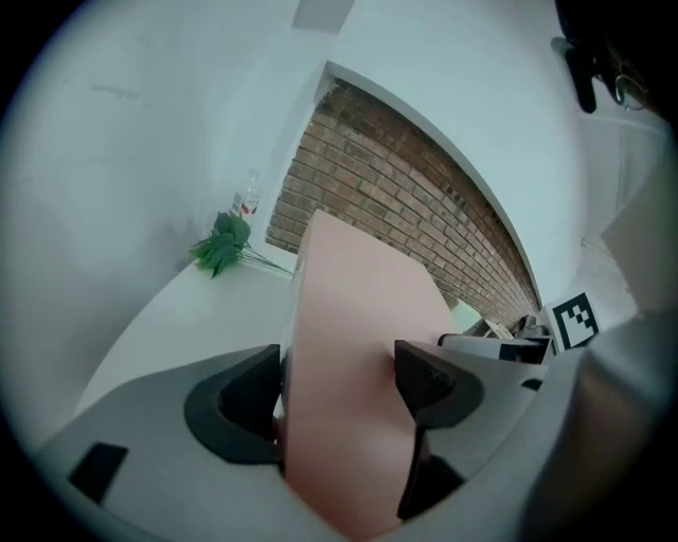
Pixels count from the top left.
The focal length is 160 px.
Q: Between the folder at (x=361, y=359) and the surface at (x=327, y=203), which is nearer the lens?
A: folder at (x=361, y=359)
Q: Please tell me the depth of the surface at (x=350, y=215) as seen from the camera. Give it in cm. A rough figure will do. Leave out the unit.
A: 71
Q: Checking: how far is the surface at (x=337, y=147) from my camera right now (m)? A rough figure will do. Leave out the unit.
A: 0.56
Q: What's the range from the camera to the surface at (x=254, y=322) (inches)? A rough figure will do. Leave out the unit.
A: 11
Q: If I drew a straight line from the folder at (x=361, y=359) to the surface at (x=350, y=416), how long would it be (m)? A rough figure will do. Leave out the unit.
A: 0.03
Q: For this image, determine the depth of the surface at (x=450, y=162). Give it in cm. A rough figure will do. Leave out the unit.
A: 61
